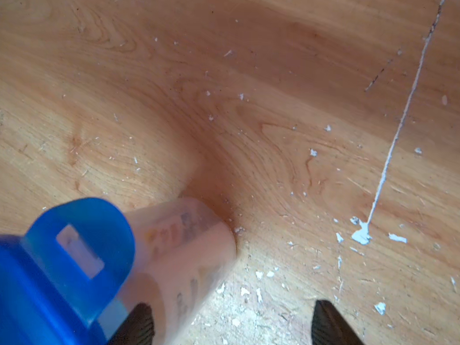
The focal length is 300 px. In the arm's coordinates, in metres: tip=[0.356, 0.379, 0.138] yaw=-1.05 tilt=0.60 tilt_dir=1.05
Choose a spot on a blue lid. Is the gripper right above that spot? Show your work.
Blue lid: pixel (38, 329)
Spot straight below the gripper: (291, 235)
Offset right in the image ≈ -0.064 m
Offset up in the image ≈ -0.006 m
Image right, in the arm's axes = (cos(yaw), sin(yaw)) = (cos(-1.05), sin(-1.05)) = (0.498, -0.867)
Image up, in the arm's axes = (-sin(yaw), cos(yaw)) = (0.867, 0.498)
Move = offset right × image right + offset up × image up = -0.064 × (0.498, -0.867) + (-0.006) × (0.867, 0.498) = (-0.037, 0.053) m
New position = tip + move = (0.356, 0.379) + (-0.037, 0.053) = (0.319, 0.432) m
Distance to move = √((-0.037)² + 0.053²) = 0.065 m
Lined up (within 0.02 m)? 0.065 ≥ 0.02, so no
